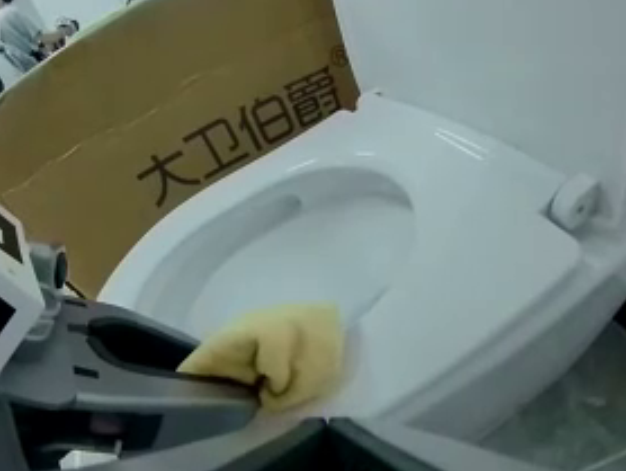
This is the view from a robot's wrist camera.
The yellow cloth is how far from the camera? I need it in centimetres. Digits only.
16.6
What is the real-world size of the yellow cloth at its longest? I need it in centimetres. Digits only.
8.2
